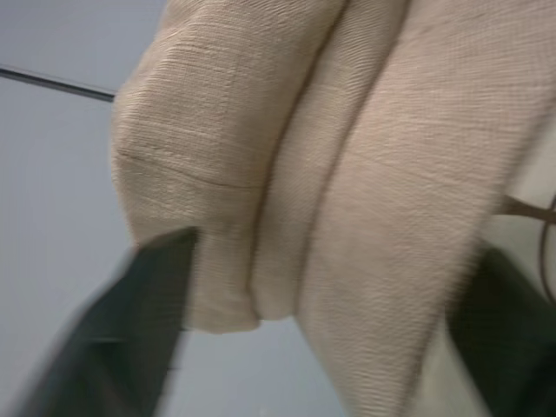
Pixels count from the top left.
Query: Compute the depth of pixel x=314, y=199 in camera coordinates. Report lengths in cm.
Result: The camera is 10.5 cm from pixel x=314, y=199.
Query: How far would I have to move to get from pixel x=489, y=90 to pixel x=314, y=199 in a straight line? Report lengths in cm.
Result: 5.2 cm or so.
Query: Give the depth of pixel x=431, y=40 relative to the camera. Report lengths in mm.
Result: I'd say 88 mm.
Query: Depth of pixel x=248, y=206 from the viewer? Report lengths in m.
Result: About 0.111 m.
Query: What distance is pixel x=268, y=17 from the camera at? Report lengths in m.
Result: Its depth is about 0.093 m.
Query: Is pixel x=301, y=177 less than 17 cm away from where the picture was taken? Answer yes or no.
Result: Yes
